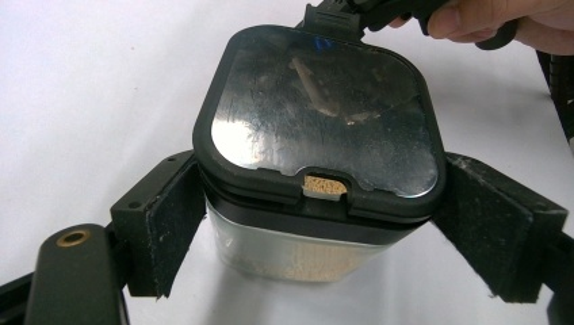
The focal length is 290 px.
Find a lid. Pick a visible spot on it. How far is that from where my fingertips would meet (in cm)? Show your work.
Where the fingertips would meet: pixel (313, 167), depth ≈ 11.2 cm
Lid: pixel (317, 109), depth ≈ 8.6 cm
Ahead = object depth - fingertip depth = 8.6 - 11.2 = -2.6 cm
Right of the fingertips ≈ -0.1 cm
Down from the fingertips ≈ -1.8 cm
Total distance = √(ahead² + right² + down²) = √((-2.6)² + (-0.1)² + (-1.8)²) = 3.2 cm
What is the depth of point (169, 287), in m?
0.08
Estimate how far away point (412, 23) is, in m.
0.29
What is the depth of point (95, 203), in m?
0.15
